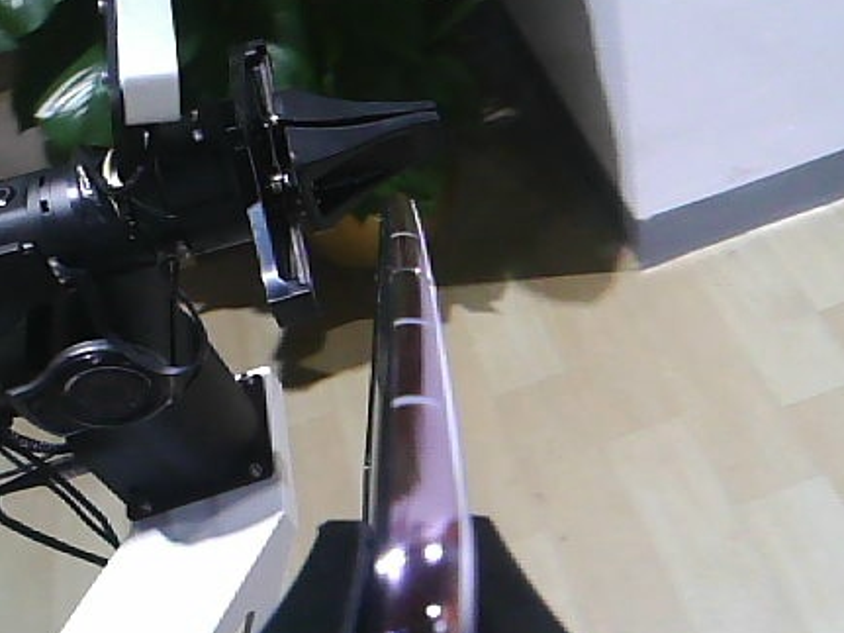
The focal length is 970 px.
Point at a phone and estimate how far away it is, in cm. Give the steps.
Pixel: (410, 420)
Endpoints: (361, 523), (473, 531)
Size in pixels = sqrt((473 - 361)^2 + (531 - 523)^2) = 112 px
Actual size ≈ 1.3 cm
Distance from the camera = focal length * actual size / size in pixels = 970 * 1.3 / 112 = 11.3 cm
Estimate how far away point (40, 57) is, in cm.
109.0
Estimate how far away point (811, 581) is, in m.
1.223
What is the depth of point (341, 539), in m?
0.109
